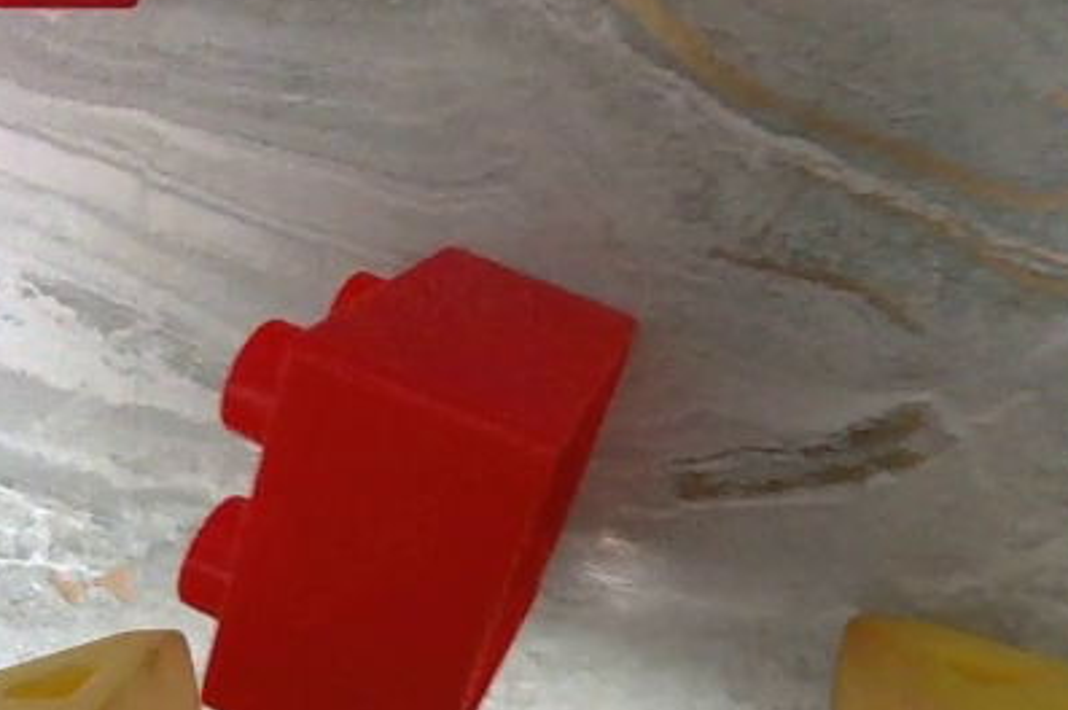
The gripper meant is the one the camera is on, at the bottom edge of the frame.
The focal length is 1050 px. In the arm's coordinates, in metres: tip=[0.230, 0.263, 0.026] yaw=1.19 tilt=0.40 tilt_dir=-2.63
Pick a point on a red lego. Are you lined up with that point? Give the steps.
Red lego: pixel (429, 420)
Where the gripper would land: (518, 678)
Gap right in the image ≈ 0.001 m
Gap up in the image ≈ 0.030 m
Image right, in the arm's axes = (cos(yaw), sin(yaw)) = (cos(1.19), sin(1.19)) = (0.372, 0.928)
Image up, in the arm's axes = (-sin(yaw), cos(yaw)) = (-0.928, 0.372)
Move = gap right × image right + gap up × image up = 0.001 × (0.372, 0.928) + 0.030 × (-0.928, 0.372) = (-0.027, 0.012) m
Goal = tip + move = (0.230, 0.263) + (-0.027, 0.012) = (0.203, 0.275) m
Length of the move = √((-0.027)² + 0.012²) = 0.030 m
Lined up (within 0.02 m)? 0.030 ≥ 0.02, so no
